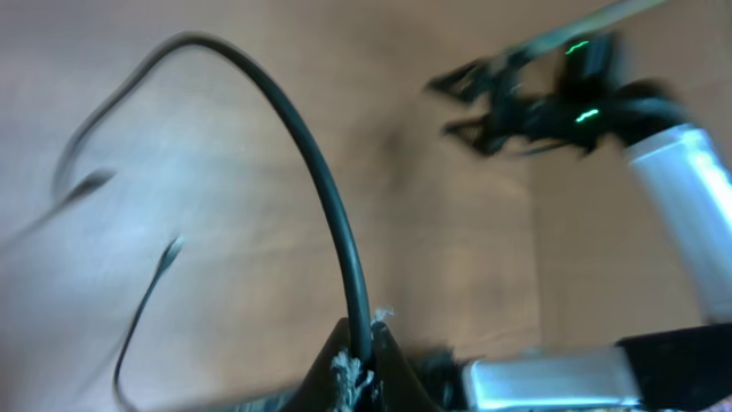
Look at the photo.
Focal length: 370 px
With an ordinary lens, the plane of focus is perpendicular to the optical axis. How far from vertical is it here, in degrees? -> 49°
